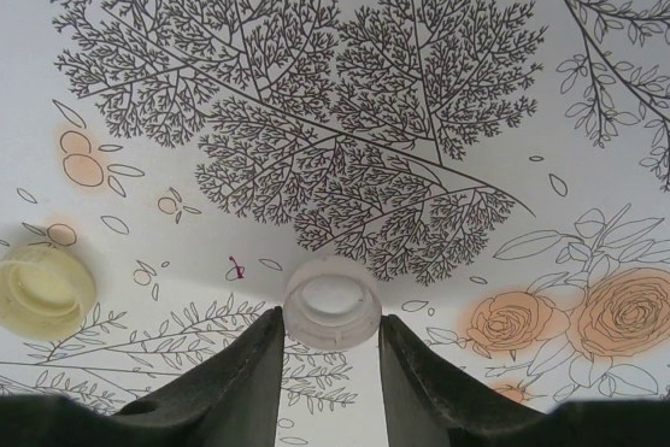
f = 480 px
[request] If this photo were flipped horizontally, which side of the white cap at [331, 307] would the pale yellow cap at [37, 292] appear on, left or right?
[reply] right
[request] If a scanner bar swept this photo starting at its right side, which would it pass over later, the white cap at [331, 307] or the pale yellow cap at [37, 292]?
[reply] the pale yellow cap
